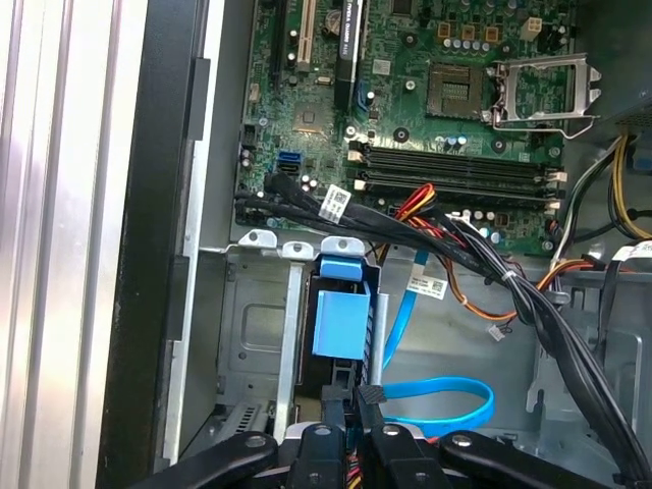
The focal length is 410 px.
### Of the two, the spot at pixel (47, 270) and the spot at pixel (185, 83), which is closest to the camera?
spot at pixel (185, 83)

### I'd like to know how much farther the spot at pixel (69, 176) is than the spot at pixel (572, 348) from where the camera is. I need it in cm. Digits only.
11.3

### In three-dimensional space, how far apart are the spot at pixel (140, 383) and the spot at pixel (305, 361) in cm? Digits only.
6.3

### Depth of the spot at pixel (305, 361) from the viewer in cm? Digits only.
16.8

